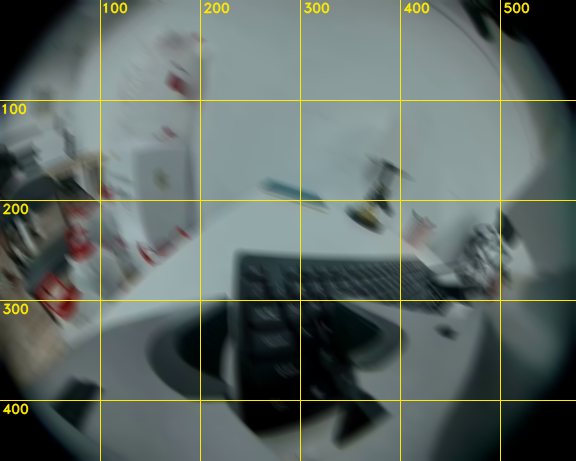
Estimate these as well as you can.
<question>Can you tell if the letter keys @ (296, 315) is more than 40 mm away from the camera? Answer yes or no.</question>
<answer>yes</answer>
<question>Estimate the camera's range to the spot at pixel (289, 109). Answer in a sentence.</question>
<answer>The spot at pixel (289, 109) appears at a camera distance of 403 mm.</answer>
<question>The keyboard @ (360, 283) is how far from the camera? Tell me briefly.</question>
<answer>The camera depth at the keyboard @ (360, 283) is 117 mm.</answer>
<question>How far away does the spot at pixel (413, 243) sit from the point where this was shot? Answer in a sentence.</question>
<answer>The camera sees the spot at pixel (413, 243) at a depth of 425 mm.</answer>
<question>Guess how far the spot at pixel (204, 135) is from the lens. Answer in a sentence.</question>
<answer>The camera depth at the spot at pixel (204, 135) is 477 mm.</answer>
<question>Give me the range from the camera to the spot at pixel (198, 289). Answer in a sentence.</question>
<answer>From the look of it, the spot at pixel (198, 289) is 115 mm from the camera.</answer>
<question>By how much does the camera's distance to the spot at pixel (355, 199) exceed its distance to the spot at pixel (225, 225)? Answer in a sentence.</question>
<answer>From the camera, the spot at pixel (355, 199) is more distant than the spot at pixel (225, 225) by 310 mm.</answer>
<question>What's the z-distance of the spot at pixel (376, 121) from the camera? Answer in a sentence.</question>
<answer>In camera coordinates, the spot at pixel (376, 121) has a depth of 369 mm.</answer>
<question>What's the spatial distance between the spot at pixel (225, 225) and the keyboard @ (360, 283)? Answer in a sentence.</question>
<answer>Going straight from the spot at pixel (225, 225) to the keyboard @ (360, 283) covers 204 mm.</answer>
